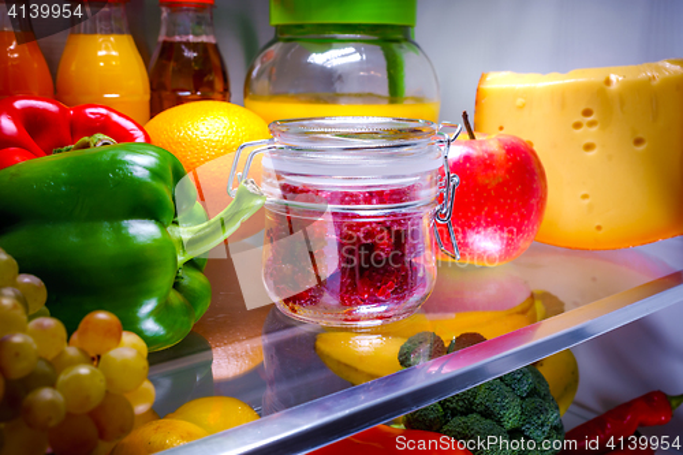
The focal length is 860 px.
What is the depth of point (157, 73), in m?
0.585
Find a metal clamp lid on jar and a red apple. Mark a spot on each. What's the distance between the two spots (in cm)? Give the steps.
Metal clamp lid on jar: at (362, 141), depth ≈ 40.5 cm
Red apple: at (495, 198), depth ≈ 51.6 cm
Gap in the image plane ≈ 8.6 cm
Depth gap = 51.6 - 40.5 = 11.1 cm
Straight-line distance = sqrt(gap in the image plane^2 + depth gap^2) = sqrt(8.6^2 + 11.1^2) = 14.0 cm
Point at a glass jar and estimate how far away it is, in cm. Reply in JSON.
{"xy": [353, 216], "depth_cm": 41.0}
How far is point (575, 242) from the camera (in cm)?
56.9
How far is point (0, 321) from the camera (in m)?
0.296
